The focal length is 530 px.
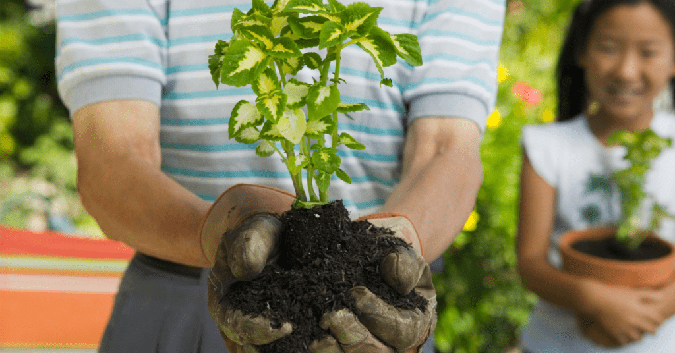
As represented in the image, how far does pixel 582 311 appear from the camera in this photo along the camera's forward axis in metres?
2.04

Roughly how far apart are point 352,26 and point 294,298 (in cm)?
50

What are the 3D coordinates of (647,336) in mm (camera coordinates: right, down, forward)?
(1257, 648, 2141)

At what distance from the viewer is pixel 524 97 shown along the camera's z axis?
3.52 m

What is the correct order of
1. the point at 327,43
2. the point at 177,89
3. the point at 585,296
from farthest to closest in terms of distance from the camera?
the point at 585,296
the point at 177,89
the point at 327,43

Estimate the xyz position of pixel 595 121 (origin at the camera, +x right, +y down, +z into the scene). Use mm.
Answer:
(1252, -267, 2562)

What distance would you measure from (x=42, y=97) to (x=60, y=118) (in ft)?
0.84

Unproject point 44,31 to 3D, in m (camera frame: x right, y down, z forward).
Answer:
(-2.94, -1.46, 5.30)

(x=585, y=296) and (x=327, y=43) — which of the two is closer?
(x=327, y=43)

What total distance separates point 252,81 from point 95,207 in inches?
29.6

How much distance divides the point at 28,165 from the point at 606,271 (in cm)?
523

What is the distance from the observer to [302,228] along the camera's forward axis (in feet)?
3.35

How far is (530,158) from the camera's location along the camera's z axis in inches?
97.0

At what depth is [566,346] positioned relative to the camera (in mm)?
2158

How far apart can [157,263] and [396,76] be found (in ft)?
2.94

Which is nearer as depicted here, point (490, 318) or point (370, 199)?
point (370, 199)

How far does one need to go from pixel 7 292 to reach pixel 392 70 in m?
2.67

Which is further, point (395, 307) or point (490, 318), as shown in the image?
point (490, 318)

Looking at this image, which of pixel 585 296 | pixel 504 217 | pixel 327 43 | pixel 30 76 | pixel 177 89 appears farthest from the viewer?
pixel 30 76

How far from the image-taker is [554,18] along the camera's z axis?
4535 millimetres

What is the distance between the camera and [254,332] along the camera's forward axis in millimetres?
890

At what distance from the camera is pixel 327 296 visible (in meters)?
0.94

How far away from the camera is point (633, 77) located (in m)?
2.29
